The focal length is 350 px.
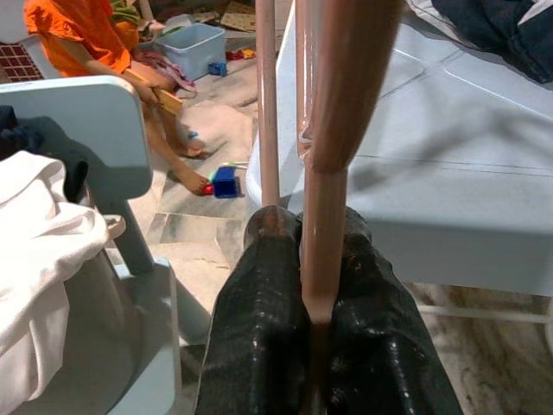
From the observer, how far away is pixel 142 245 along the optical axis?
2.047 ft

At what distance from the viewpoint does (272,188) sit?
117 mm

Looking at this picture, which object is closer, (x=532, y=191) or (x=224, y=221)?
(x=532, y=191)

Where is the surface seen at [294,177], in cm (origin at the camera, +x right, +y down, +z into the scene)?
(0.5, -1.1, 12.8)

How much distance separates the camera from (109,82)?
0.43 meters

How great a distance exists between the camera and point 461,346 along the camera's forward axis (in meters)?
0.83

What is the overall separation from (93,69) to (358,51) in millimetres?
1185

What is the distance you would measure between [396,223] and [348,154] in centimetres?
7.3

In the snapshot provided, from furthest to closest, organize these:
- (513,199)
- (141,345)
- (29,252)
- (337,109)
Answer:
(141,345) > (29,252) > (513,199) > (337,109)

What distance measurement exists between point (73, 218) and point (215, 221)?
0.76 metres

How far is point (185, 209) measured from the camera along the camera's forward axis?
43.90 inches

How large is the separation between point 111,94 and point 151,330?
0.37 metres

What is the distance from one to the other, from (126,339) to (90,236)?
25.4 cm

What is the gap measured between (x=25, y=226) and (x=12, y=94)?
8.37 inches

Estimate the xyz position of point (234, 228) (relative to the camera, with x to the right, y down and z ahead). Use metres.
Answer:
(-0.136, 0.059, 1.056)

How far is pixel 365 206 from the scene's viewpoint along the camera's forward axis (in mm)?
129

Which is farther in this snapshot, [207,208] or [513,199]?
[207,208]

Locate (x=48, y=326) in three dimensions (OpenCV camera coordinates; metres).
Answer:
(-0.171, 0.087, 0.256)

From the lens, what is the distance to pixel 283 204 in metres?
0.13

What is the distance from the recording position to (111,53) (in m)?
1.07

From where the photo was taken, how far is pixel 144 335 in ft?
1.84

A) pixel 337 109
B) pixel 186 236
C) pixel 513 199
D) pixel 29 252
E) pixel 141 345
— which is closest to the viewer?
pixel 337 109

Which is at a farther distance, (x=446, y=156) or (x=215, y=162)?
(x=215, y=162)
